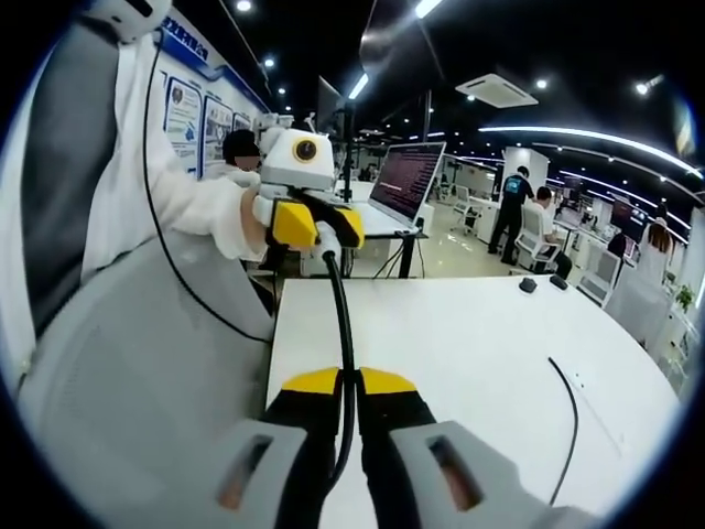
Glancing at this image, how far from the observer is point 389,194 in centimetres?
71.5

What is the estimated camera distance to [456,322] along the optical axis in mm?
480

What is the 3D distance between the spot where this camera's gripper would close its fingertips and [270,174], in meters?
0.19

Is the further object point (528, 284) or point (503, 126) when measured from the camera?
point (503, 126)

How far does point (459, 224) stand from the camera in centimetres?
430.5

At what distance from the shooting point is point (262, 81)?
273.8 cm

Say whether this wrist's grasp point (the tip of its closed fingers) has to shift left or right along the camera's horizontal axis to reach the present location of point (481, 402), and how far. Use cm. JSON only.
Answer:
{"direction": "right", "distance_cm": 20.1}

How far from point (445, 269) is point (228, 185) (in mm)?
2697

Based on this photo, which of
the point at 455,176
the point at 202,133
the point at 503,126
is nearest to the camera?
the point at 202,133

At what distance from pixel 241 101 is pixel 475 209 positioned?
14.780 feet

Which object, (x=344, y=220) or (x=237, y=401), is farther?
(x=237, y=401)

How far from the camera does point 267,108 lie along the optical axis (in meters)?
3.58

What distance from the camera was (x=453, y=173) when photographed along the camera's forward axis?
499.6 centimetres

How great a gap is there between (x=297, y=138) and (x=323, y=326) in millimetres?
345

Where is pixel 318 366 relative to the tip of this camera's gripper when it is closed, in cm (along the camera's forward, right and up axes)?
(22.6, -6.0, -10.3)

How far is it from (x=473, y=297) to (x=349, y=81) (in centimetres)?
418.9

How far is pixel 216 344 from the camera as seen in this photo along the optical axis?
0.26 meters

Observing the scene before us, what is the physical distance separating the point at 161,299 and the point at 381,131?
17.313 feet

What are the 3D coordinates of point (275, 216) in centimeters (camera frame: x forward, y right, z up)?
(16.8, -5.9, 3.7)

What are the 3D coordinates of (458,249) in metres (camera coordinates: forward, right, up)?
(3.366, 1.651, 0.247)

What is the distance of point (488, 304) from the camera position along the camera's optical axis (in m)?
0.55

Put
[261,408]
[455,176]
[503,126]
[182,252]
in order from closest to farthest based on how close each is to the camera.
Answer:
[182,252] → [261,408] → [503,126] → [455,176]

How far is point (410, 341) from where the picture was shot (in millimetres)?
422

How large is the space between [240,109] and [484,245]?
460.7cm

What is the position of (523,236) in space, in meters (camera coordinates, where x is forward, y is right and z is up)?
(2.302, 2.118, 0.360)

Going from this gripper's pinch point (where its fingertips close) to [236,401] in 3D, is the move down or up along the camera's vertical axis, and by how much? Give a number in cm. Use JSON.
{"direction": "down", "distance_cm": 12.4}
